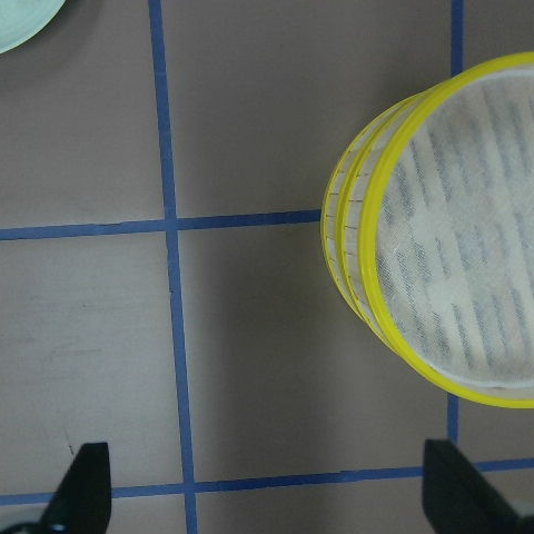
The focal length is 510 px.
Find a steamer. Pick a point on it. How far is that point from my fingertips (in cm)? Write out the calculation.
Where the fingertips would meet: pixel (263, 453), depth ~ 16.0 cm
Steamer: pixel (471, 223), depth ~ 35.1 cm
Ahead = object depth - fingertip depth = 35.1 - 16.0 = 19.1 cm
Right of the fingertips ~ 15.6 cm
Down from the fingertips ~ -8.8 cm
Distance = sqrt(ahead**2 + right**2 + down**2) = sqrt(19.1**2 + 15.6**2 + (-8.8)**2) = 26.2 cm
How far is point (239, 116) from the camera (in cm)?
42.3
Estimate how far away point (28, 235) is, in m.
0.433
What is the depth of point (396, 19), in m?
0.413
